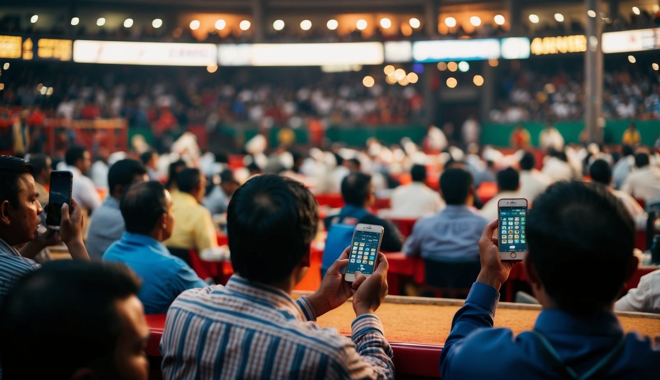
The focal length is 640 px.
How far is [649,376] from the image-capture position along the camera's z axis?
112 centimetres

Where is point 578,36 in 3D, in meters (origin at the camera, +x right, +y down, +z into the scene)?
(5.69, -3.51, 14.55)

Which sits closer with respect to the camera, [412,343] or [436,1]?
[412,343]

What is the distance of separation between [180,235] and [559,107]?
15562mm

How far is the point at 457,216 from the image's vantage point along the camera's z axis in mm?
4039

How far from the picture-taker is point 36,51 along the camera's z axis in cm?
586

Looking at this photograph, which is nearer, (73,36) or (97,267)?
(97,267)

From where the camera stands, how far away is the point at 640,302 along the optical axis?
2281 millimetres

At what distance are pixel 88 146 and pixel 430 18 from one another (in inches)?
425

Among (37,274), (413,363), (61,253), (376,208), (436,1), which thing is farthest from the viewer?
(436,1)

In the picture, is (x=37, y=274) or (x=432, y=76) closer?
(x=37, y=274)

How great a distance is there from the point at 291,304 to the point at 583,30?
51.3 feet

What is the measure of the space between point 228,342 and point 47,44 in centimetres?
634

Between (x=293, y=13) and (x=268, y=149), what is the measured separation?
5.12m

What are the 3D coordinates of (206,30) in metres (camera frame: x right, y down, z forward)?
(-3.88, -5.00, 19.94)

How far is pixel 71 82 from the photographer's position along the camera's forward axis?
947 cm

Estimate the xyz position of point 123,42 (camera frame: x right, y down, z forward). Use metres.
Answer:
(-4.88, -3.48, 14.99)

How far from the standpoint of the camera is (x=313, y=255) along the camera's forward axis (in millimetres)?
4199

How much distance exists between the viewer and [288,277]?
4.35ft

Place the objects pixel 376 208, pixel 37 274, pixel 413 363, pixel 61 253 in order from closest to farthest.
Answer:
pixel 37 274, pixel 413 363, pixel 61 253, pixel 376 208

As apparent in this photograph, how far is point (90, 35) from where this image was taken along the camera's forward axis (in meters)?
14.0

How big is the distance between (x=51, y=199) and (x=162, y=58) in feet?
47.6

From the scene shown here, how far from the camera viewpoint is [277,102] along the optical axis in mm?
20031
